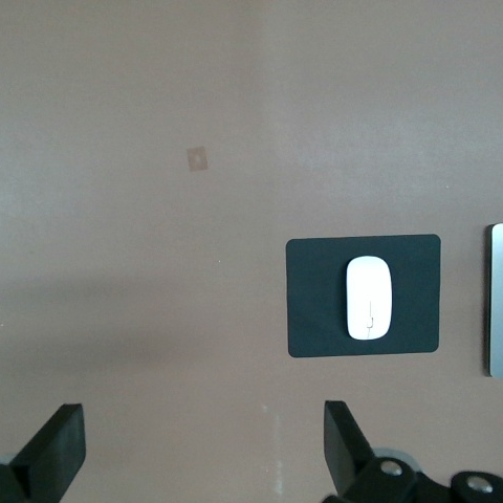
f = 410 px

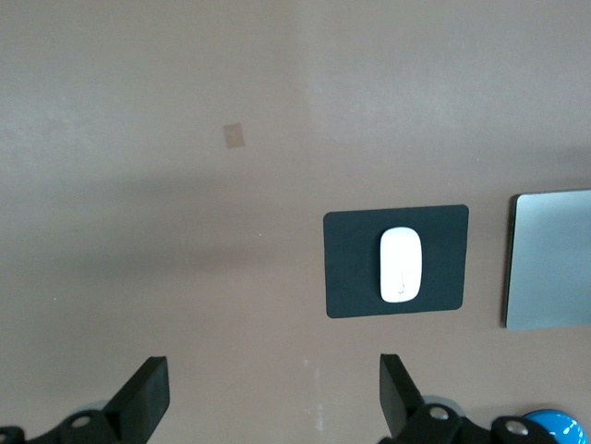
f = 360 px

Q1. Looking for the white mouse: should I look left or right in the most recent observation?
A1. right

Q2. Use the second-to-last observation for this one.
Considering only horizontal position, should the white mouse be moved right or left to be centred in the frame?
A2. left

